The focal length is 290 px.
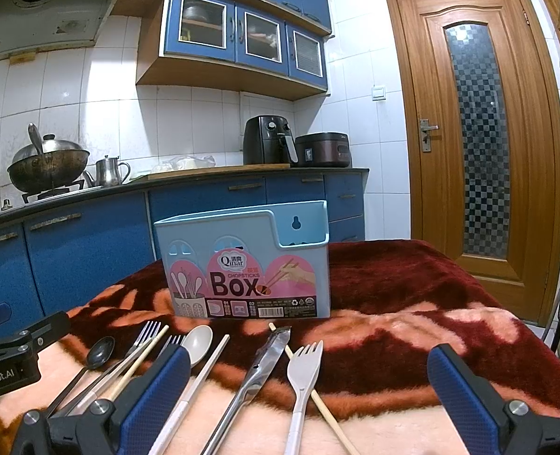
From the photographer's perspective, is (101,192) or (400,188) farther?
(400,188)

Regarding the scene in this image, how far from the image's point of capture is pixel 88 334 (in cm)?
26.9

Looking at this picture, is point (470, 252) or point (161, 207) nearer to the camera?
point (161, 207)

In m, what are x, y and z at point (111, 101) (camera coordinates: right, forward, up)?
(-0.782, 1.078, 0.602)

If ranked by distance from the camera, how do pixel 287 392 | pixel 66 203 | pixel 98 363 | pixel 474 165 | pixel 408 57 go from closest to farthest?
pixel 287 392 < pixel 98 363 < pixel 66 203 < pixel 474 165 < pixel 408 57

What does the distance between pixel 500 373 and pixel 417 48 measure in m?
1.68

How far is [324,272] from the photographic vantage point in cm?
28.2

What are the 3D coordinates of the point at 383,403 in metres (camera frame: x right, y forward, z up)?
(0.062, 0.144, -0.107)

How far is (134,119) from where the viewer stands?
117.1cm

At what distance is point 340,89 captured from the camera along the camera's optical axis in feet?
5.37

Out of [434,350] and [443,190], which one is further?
[443,190]

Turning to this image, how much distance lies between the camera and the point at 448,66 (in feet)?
3.81

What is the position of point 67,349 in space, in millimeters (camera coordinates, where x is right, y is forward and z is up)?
(-242, 235, -123)

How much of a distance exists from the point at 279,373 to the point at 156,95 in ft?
4.72

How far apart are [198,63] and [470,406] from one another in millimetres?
1363

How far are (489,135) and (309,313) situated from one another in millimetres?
1401

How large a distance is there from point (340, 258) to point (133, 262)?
1.954 feet

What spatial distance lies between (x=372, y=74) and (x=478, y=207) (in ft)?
3.14

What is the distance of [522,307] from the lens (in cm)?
105.2

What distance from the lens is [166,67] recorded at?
105.9 centimetres

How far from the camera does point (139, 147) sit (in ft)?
3.96

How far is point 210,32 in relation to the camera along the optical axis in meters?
1.07

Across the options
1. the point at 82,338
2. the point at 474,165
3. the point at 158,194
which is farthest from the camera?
the point at 474,165
